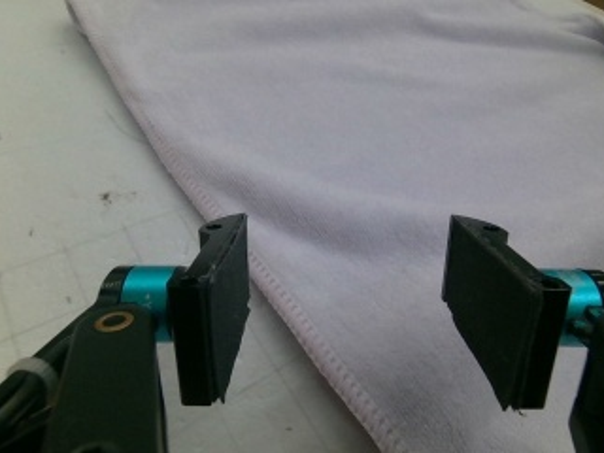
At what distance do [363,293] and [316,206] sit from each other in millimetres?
44

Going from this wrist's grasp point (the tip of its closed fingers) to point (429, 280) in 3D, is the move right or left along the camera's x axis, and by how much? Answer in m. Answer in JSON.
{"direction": "right", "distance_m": 0.037}

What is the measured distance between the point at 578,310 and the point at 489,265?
1.7 centimetres

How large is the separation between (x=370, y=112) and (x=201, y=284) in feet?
0.60

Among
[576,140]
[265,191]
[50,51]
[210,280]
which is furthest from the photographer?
[576,140]

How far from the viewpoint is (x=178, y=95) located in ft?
0.65

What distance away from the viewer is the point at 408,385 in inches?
4.38

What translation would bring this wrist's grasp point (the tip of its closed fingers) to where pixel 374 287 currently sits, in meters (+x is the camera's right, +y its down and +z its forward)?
(0.015, 0.016, 0.036)

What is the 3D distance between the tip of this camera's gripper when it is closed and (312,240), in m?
0.05

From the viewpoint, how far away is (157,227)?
0.15 meters

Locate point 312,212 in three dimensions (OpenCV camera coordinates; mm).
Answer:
(4, -6, 169)

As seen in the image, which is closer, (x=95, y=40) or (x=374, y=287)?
(x=374, y=287)

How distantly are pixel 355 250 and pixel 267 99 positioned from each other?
0.316 ft

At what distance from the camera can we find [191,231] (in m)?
0.15

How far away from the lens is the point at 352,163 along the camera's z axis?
0.20 metres

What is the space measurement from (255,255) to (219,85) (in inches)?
4.38

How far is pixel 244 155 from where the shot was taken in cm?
18.1

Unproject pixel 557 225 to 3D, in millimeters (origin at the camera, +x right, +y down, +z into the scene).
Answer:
(125, 0, 197)

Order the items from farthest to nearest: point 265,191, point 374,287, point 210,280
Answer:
point 265,191 > point 374,287 > point 210,280

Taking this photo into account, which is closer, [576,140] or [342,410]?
[342,410]

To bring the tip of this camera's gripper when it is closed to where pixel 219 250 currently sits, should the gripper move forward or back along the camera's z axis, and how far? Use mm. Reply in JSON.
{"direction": "back", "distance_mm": 28}

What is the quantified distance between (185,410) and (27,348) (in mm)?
47

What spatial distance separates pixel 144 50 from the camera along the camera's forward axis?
21.7 cm

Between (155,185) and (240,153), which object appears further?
(240,153)

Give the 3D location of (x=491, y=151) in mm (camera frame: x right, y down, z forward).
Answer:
(109, -43, 232)

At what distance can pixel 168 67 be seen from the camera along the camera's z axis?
0.21 m

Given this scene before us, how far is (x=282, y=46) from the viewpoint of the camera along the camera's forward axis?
9.58 inches
